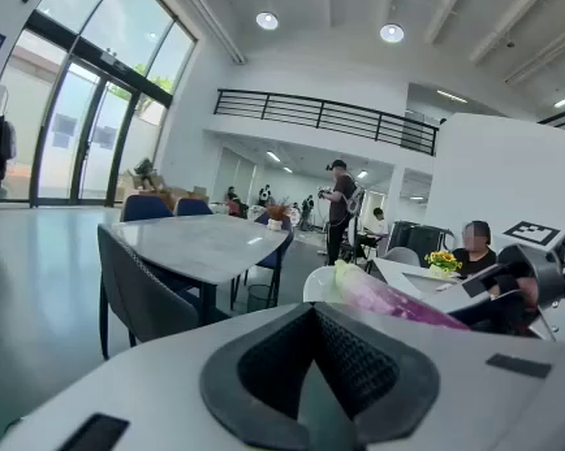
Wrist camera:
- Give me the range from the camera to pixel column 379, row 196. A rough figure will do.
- Approximately 4.35 meters.
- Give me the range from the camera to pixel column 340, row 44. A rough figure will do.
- Approximately 3.12 meters.
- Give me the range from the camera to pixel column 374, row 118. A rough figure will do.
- Approximately 3.24 meters.
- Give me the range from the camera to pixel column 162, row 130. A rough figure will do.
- Approximately 3.54 meters.
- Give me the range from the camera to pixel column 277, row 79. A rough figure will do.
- Approximately 3.62 meters.
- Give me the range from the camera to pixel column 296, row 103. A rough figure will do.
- Approximately 3.62 meters.
